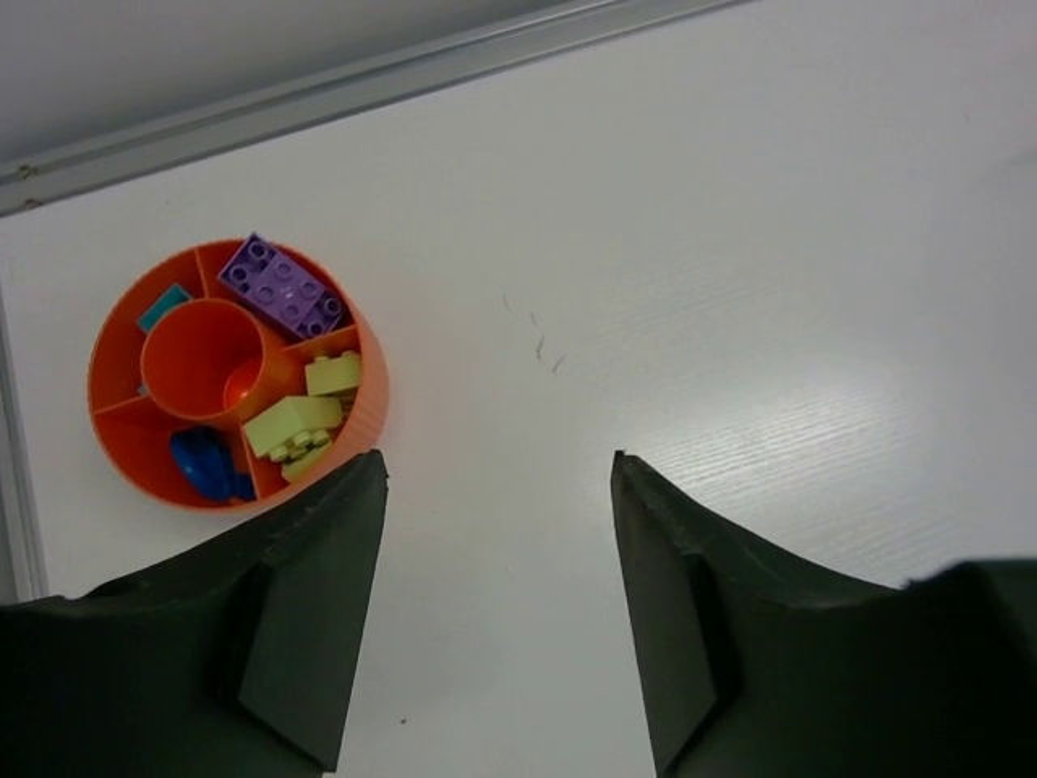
Input: Which horizontal direction must the orange bowl near [214, 365] itself travel to be centred in the picture?
Output: right
Input: Do you think the purple brick near [268, 279] is narrow enough for the gripper fingers if they open to 1 cm? Answer yes or no.
Output: no
Input: Say right or left: which way should the purple brick near [268, 279] move to be centred horizontally in this photo?
Output: right
